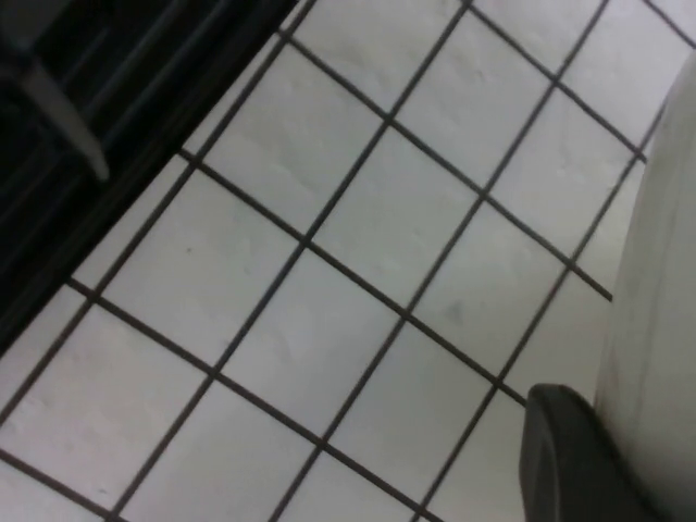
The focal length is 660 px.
What's the depth to the spot at (330, 72)? about 23.8 centimeters
Tell me whether the spot at (506, 187) is closer to the camera than the spot at (556, 445). no
What's the camera depth reading for the spot at (368, 168)? about 24.2 centimeters
distance from camera to the spot at (334, 266)? about 23.7 centimeters
camera to the spot at (218, 76) distance pls about 22.5 centimeters
Is the spot at (479, 291) more than 46 centimeters from where the picture was taken? no
